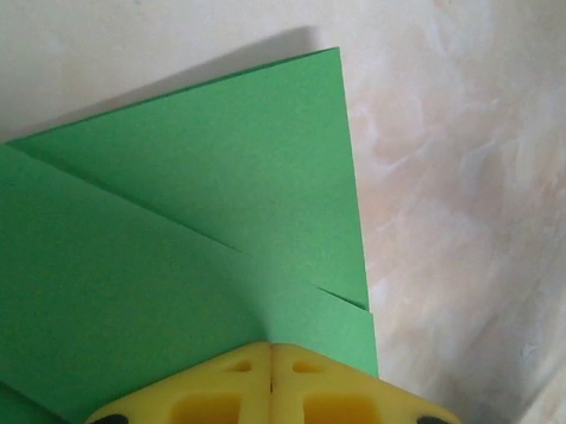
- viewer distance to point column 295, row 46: 0.087 meters
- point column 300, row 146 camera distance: 0.086 meters
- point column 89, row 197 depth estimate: 0.061 meters
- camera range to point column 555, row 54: 0.167 meters
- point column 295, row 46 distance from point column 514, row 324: 0.151 meters
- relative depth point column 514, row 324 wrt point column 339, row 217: 0.087 meters
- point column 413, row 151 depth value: 0.118 meters
